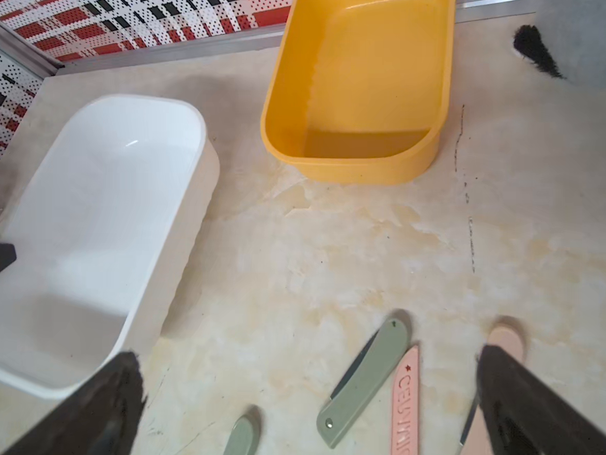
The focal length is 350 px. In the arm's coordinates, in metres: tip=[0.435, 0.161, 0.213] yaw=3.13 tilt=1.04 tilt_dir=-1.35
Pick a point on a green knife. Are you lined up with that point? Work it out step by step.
Green knife: pixel (378, 358)
Where the gripper would land, going straight down: (401, 394)
Offset right in the picture ≈ -0.012 m
Offset up in the picture ≈ 0.022 m
Picture right, in the arm's axes = (cos(yaw), sin(yaw)) = (cos(3.13), sin(3.13)) = (-1.000, 0.012)
Picture up, in the arm's axes = (-sin(yaw), cos(yaw)) = (-0.012, -1.000)
Move = offset right × picture right + offset up × picture up = -0.012 × (-1.000, 0.012) + 0.022 × (-0.012, -1.000) = (0.012, -0.022) m
New position = tip + move = (0.435, 0.161) + (0.012, -0.022) = (0.447, 0.139) m
Distance to move = √(0.012² + (-0.022)²) = 0.025 m
Lined up (within 0.02 m)? 0.025 ≥ 0.02, so no
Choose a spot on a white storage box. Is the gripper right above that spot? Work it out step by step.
White storage box: pixel (106, 218)
Where the gripper would land, going straight down: (401, 394)
Offset right in the picture ≈ -0.288 m
Offset up in the picture ≈ 0.154 m
Picture right, in the arm's axes = (cos(yaw), sin(yaw)) = (cos(3.13), sin(3.13)) = (-1.000, 0.012)
Picture up, in the arm's axes = (-sin(yaw), cos(yaw)) = (-0.012, -1.000)
Move = offset right × picture right + offset up × picture up = -0.288 × (-1.000, 0.012) + 0.154 × (-0.012, -1.000) = (0.286, -0.157) m
New position = tip + move = (0.435, 0.161) + (0.286, -0.157) = (0.721, 0.004) m
Distance to move = √(0.286² + (-0.157)²) = 0.326 m
Lined up (within 0.02 m)? 0.326 ≥ 0.02, so no
